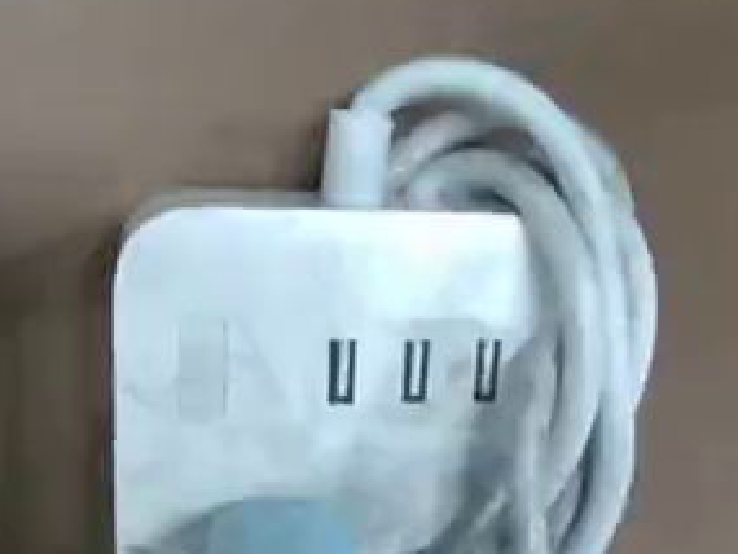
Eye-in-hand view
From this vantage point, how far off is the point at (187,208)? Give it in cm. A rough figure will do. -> 17
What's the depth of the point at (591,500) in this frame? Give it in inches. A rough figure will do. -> 7
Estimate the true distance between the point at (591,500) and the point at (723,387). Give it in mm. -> 111
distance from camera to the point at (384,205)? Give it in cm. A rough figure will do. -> 19
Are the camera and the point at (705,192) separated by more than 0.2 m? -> Yep.
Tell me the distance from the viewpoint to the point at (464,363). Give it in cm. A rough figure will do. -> 18
